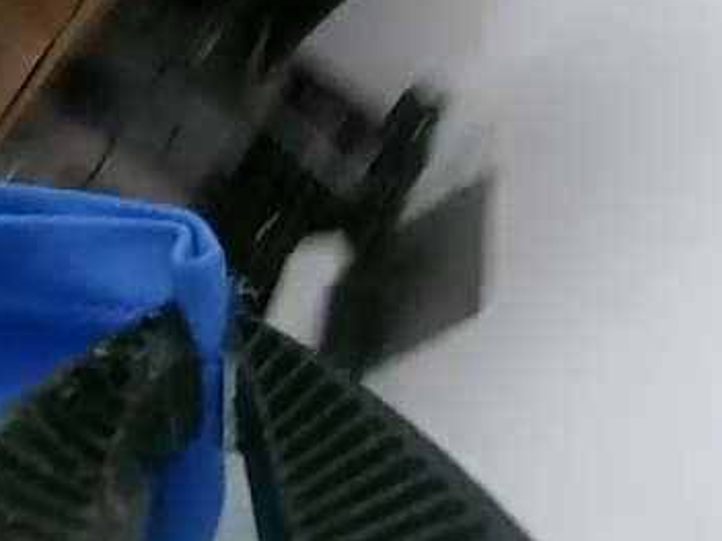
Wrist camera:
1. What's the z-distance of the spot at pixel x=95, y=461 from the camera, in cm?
9.9cm.
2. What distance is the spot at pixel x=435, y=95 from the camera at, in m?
1.258m.
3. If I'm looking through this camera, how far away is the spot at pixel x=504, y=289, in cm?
95.0cm.
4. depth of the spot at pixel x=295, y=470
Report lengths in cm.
10.0cm.
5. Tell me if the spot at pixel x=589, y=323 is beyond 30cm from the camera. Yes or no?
Yes.
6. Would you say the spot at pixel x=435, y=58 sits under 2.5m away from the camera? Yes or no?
Yes.
